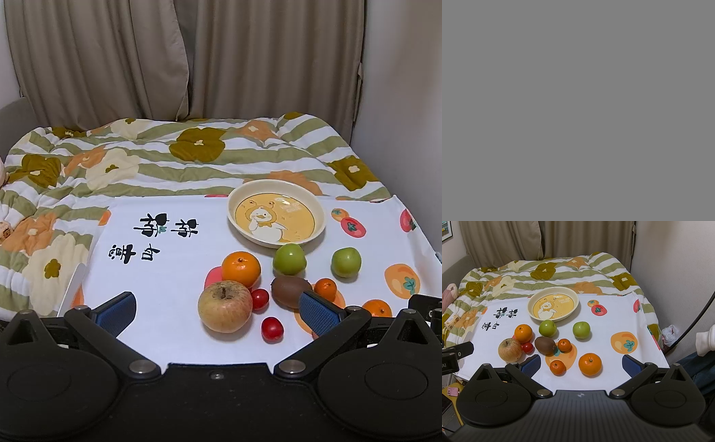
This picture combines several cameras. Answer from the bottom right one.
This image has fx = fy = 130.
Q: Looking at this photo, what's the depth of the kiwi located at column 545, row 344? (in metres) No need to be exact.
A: 0.34 m
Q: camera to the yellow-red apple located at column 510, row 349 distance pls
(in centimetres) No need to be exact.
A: 30 cm
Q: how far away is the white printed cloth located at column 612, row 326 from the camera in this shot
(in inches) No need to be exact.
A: 16 in
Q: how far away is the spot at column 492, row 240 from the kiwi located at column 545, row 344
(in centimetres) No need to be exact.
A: 165 cm
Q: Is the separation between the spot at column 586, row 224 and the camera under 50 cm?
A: no
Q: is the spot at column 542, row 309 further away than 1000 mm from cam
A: no
